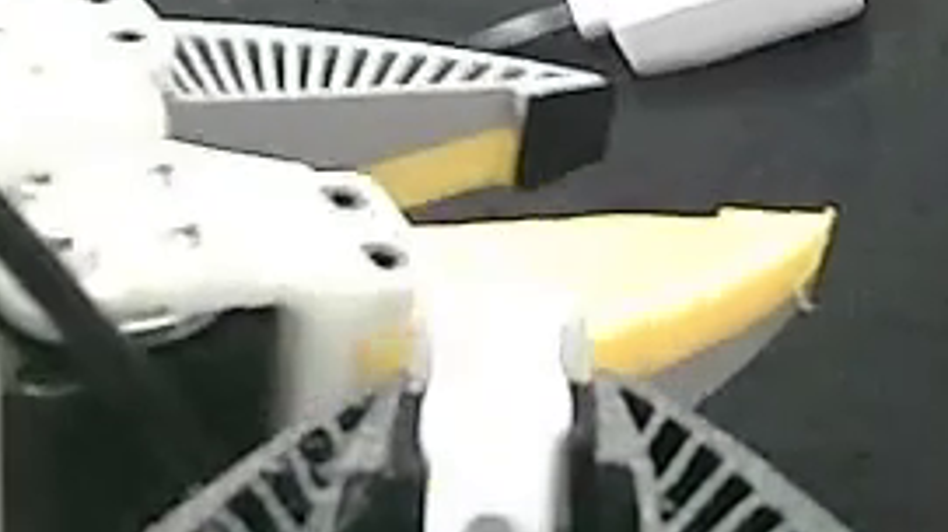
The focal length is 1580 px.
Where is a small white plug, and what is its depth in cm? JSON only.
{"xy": [494, 421], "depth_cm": 11.9}
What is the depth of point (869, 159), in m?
0.275
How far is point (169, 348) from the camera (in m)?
0.146
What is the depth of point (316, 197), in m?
0.152
